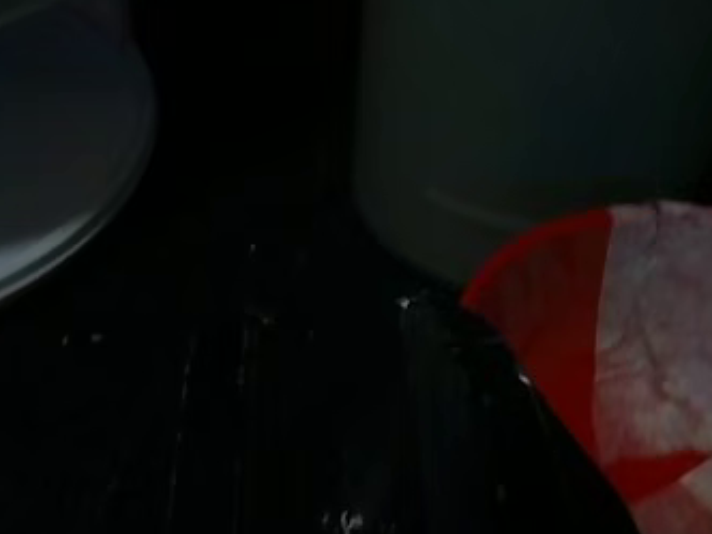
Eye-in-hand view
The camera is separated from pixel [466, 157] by 26.0 cm.
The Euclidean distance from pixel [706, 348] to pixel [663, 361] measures 1.0 cm.
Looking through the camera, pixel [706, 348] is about 21.0 cm away.
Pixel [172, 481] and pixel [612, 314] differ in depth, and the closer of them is pixel [172, 481].
